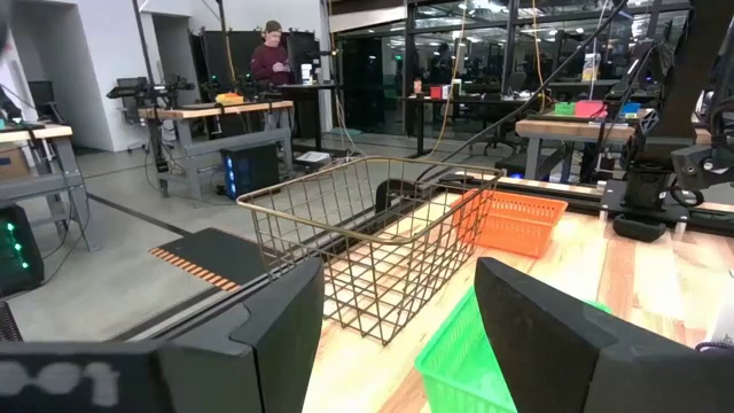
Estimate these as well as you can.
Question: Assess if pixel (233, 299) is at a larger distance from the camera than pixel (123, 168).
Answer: no

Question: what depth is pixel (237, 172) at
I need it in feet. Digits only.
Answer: 10.6

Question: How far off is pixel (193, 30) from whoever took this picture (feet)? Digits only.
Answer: 15.0

